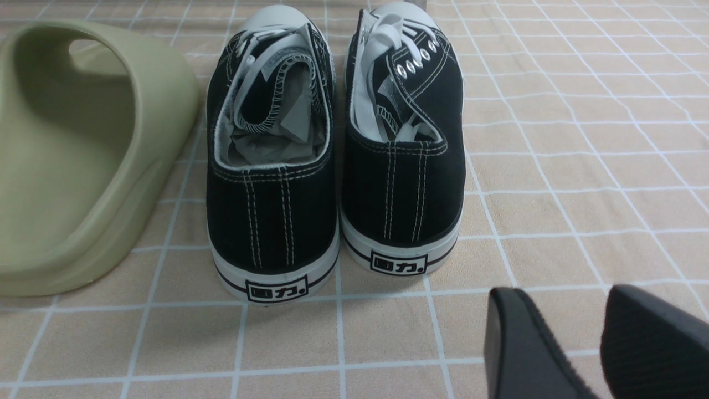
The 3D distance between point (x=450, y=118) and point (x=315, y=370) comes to 14.0 centimeters.
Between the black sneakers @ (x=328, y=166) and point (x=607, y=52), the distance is 37.1 centimeters.
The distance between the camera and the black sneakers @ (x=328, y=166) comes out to 24.6 centimeters.
